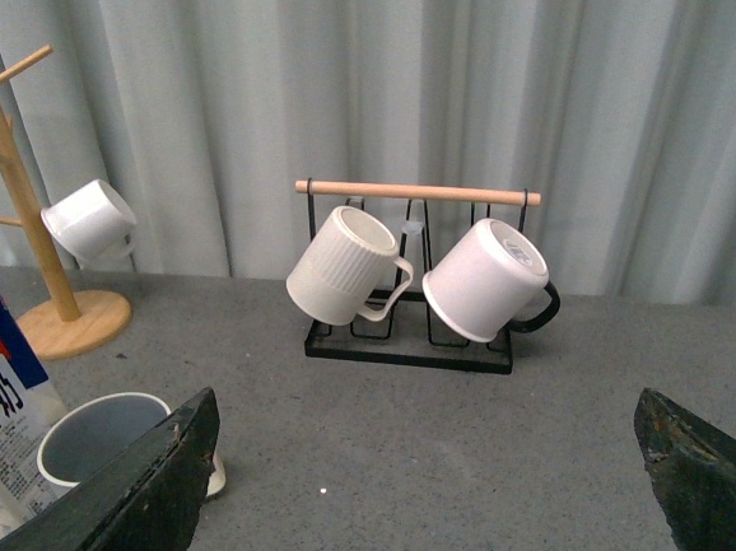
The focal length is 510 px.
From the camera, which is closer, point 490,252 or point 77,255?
point 490,252

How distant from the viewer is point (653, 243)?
2.189 ft

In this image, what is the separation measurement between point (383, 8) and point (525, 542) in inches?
20.71

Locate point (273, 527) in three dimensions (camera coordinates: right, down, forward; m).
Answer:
(-0.072, 0.191, 0.379)

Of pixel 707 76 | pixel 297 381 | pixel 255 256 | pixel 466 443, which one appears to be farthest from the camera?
pixel 255 256

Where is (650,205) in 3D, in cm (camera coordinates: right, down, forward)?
(36.4, -9.0, 64.7)

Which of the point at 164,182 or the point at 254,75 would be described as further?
the point at 164,182

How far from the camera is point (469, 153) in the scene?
2.106 ft

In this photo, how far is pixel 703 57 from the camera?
55.3 cm

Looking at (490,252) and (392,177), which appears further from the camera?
(392,177)

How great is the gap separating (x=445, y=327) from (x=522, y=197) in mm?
178

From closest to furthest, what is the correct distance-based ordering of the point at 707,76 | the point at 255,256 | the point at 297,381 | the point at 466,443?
the point at 466,443 < the point at 297,381 < the point at 707,76 < the point at 255,256

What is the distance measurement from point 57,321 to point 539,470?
22.01 inches

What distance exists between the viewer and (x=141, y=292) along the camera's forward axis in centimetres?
68.2

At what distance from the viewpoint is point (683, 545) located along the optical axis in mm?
84

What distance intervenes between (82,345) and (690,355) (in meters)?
0.683

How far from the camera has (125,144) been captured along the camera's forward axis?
645 millimetres

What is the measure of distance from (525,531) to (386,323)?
11.16 inches

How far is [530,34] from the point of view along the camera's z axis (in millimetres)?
535

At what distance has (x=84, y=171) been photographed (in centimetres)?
64.8

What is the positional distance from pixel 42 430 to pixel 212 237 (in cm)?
36.7

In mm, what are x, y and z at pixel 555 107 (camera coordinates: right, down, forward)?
(223, -199, 600)

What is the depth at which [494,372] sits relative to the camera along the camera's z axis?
530mm
